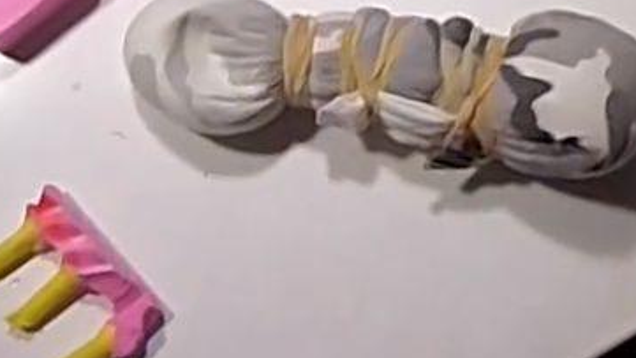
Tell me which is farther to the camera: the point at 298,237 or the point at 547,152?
the point at 298,237

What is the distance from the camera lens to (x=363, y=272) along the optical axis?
1.161 ft

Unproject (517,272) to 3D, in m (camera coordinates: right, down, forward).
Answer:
(0.063, 0.030, 0.349)

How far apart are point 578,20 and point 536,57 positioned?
0.019 m

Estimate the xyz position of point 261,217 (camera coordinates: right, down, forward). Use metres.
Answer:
(-0.019, 0.013, 0.355)

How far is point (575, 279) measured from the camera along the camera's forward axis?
0.346 m

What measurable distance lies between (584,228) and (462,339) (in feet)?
0.172

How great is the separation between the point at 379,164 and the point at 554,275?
65mm

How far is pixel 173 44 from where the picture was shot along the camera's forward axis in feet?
1.089

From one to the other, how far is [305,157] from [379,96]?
0.132ft

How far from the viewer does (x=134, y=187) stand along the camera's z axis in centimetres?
35.8

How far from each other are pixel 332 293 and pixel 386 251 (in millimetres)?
22

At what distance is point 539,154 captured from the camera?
1.045 ft

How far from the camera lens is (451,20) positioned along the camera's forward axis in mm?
328

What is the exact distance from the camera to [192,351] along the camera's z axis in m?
0.355

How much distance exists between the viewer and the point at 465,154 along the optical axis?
0.328 m

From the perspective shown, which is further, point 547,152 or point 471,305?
point 471,305

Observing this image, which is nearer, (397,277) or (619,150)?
(619,150)

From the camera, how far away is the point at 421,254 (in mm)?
353

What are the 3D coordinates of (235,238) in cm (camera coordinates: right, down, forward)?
(-2.7, 2.0, 35.6)

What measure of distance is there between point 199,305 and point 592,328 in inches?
4.93
